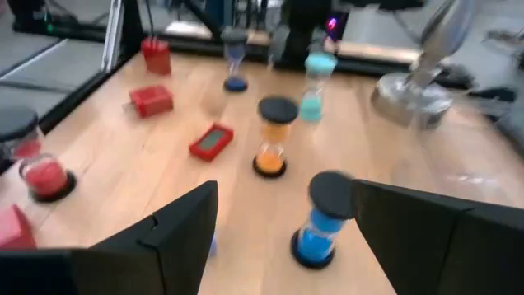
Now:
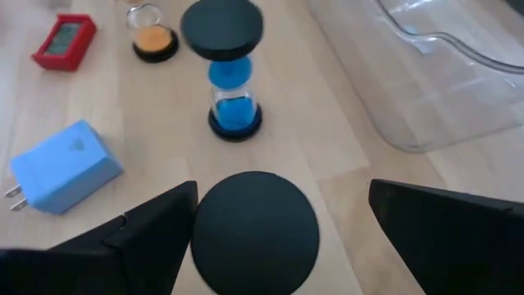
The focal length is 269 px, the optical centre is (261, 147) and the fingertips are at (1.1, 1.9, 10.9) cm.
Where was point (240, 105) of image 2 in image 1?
[321, 243]
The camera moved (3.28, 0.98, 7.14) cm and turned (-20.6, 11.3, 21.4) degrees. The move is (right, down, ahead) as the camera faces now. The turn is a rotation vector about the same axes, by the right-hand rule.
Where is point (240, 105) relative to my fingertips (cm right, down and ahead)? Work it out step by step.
In image 1: (321, 243)
Lens distortion: small
With the camera's turn undone = (321, 243) rotated by (20.6, -11.3, -21.4) degrees = (277, 127)
Shift in x = 277 - 240 = 37 px
Pixels from centre = 277 - 261 = 16 px
Depth = (focal length × move right - pixels from centre × move ahead) / shift = (269 × 3.28 - 16 × 7.14) / 37 = (882.32 - 114.24) / 37 = 768.08 / 37 = 20.8 cm
Right of the camera = (x - centre x) × depth / focal length = (240 - 261) × 20.8 / 269 = -1.6 cm
Down from the camera = (y - centre y) × depth / focal length = (105 - 147) × 20.8 / 269 = -3.2 cm
From the fingertips = (right, down, depth) - fingertips = (-1.6, -3.2, 20.8) - (1.1, 1.9, 10.9) = (-2.7, -5.1, 9.9) cm
If I closed now, would that point be between the fingertips? no
